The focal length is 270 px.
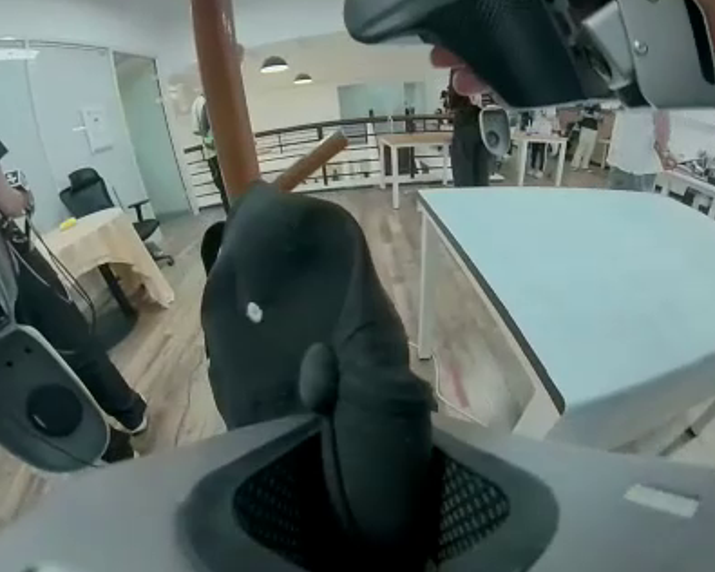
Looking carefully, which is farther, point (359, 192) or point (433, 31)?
point (359, 192)

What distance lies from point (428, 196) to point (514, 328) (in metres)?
0.582

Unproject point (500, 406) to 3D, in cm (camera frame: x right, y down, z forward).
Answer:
(60.6, 51.8, 103.0)

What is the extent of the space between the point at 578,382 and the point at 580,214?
62.4 cm

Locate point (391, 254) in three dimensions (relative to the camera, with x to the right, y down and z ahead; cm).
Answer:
(27.1, -25.1, 213.1)

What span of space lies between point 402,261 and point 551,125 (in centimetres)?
354.7

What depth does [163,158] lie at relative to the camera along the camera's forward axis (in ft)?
10.109

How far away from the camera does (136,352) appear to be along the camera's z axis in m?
1.450

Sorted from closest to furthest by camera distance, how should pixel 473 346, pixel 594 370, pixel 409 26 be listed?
1. pixel 409 26
2. pixel 594 370
3. pixel 473 346

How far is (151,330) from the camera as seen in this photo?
5.284 ft

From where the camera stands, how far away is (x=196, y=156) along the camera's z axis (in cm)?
352.4

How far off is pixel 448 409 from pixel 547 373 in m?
0.934

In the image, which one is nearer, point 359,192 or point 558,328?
point 558,328

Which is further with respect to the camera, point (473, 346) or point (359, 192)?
point (359, 192)

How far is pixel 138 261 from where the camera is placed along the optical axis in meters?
1.524

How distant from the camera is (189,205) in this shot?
11.944ft

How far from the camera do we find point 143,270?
1.574m

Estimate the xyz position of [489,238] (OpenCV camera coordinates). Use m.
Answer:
(0.268, -0.097, 0.515)

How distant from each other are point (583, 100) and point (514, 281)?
0.324 m

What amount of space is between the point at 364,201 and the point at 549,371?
124.93 inches

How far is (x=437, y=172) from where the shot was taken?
3.769 metres

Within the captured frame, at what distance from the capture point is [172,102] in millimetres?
2905

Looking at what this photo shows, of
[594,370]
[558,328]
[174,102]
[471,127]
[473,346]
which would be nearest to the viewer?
[594,370]
